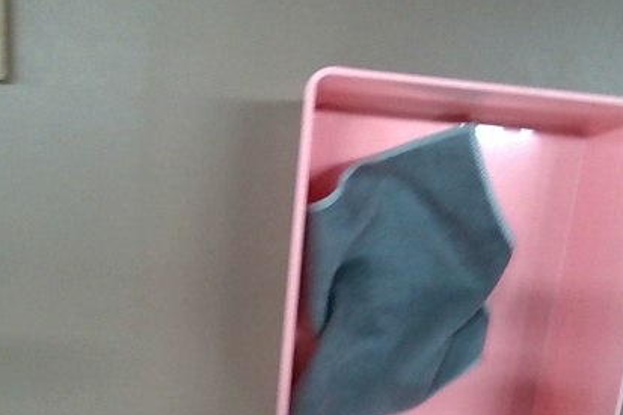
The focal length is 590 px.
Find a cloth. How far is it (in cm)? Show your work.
Position in the image: (409, 242)
Opposite edges: (309, 285), (484, 301)
Size in pixels = √((484 − 309)² + (301 − 285)²) = 176 px
True size ≈ 14.5 cm
Depth = focal length × true size ÷ size in pixels = 590 × 14.5 ÷ 176 = 48.6 cm
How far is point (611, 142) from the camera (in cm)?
44.1
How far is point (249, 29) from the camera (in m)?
0.44
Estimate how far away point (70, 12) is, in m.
0.43
